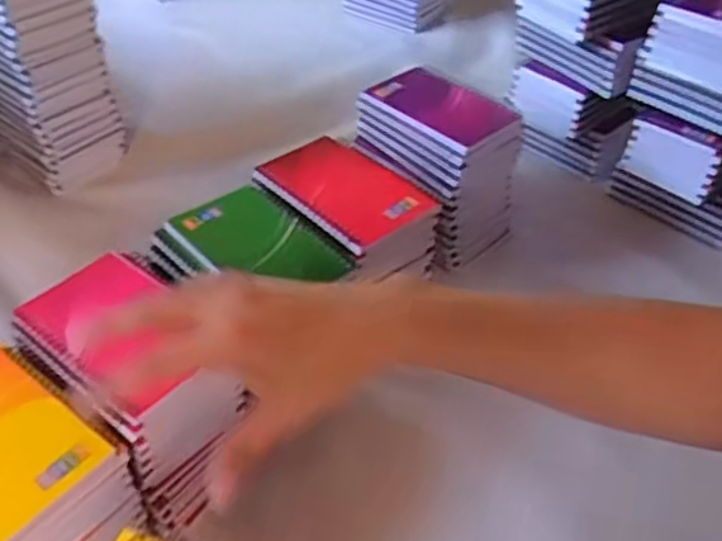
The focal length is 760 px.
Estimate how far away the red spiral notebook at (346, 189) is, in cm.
60.6
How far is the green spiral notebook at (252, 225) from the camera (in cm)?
56.0
